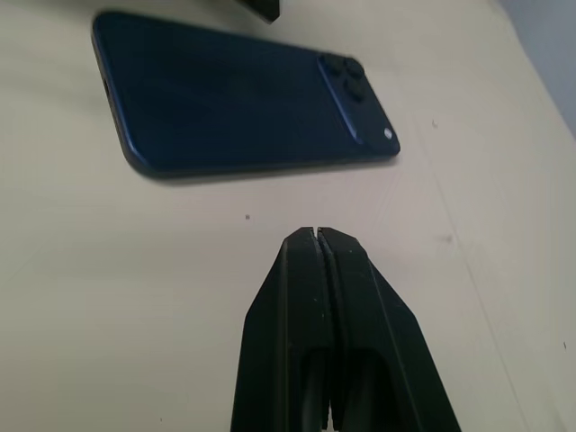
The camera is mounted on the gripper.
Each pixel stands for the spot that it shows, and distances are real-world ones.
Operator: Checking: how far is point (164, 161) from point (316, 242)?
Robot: 8 cm.
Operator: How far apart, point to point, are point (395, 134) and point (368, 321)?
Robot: 20 cm.
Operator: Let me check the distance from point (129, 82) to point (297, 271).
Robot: 11 cm.
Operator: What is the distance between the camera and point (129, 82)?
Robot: 14 cm.
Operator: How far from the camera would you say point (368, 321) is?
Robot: 6 cm.
